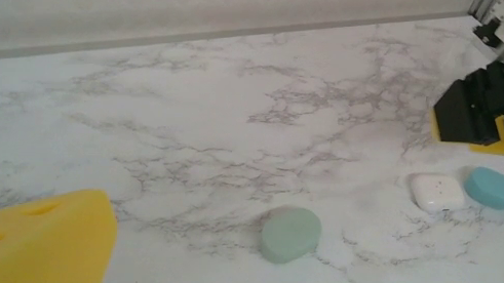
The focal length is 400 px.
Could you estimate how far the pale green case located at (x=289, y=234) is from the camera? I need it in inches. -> 14.8 in.
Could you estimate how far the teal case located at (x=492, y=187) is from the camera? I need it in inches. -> 18.6 in.
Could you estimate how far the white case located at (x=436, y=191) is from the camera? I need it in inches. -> 17.8 in.
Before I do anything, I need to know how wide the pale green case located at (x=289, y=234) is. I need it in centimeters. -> 4.3 cm.
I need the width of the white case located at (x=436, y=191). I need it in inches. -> 1.7 in.
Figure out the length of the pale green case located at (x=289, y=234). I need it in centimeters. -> 6.1 cm.
